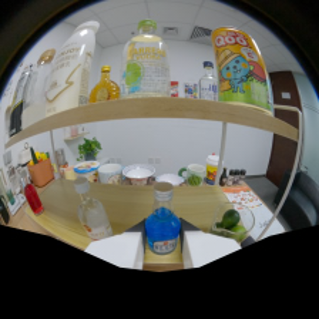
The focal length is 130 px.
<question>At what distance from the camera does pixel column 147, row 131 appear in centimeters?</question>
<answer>188</answer>
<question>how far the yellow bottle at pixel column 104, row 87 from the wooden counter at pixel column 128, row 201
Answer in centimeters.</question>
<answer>22</answer>
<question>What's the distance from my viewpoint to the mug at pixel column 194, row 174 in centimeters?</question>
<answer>54</answer>
